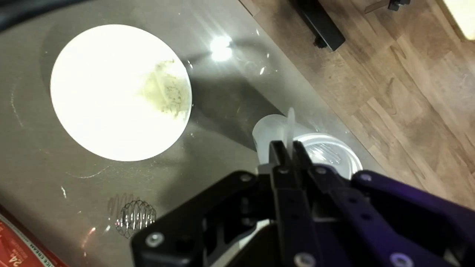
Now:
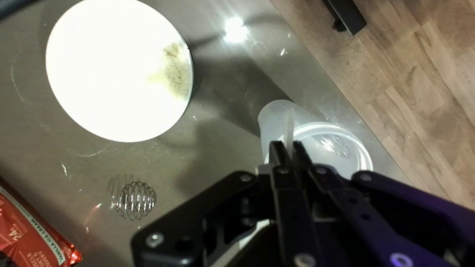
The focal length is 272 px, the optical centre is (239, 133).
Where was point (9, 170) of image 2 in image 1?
[7, 196]
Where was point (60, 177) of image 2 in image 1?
[59, 200]
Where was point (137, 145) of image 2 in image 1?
[137, 164]
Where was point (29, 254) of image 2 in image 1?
out of view
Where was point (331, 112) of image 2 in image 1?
[321, 124]
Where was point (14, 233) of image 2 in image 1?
[14, 259]
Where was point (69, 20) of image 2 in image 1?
[74, 48]
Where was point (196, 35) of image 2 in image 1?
[192, 57]
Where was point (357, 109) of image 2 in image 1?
[342, 121]
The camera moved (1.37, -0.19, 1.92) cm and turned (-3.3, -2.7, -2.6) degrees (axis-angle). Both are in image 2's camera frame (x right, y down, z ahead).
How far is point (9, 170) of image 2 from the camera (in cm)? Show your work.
In image 1: (7, 196)
Lens distortion: small
Without the rotation = (7, 196) rotated by (3.3, 2.7, 2.6) degrees = (28, 168)
Parallax in x = 28 − 9 = 19 px
Pixels from centre = 28 − 239 = -211 px
Depth = (focal length × move right − pixels from centre × move ahead) ÷ parallax = (272 × 1.37 − (-211) × 1.92) ÷ 19 = (372.64 − (-405.12)) ÷ 19 = 777.76 ÷ 19 = 40.9 cm
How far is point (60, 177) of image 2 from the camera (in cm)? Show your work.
In image 1: (59, 200)
Lens distortion: small
Without the rotation = (59, 200) rotated by (3.3, 2.7, 2.6) degrees = (76, 174)
Parallax in x = 76 − 60 = 16 px
Pixels from centre = 76 − 239 = -163 px
Depth = (focal length × move right − pixels from centre × move ahead) ÷ parallax = (272 × 1.37 − (-163) × 1.92) ÷ 16 = (372.64 − (-312.96)) ÷ 16 = 685.6 ÷ 16 = 42.9 cm
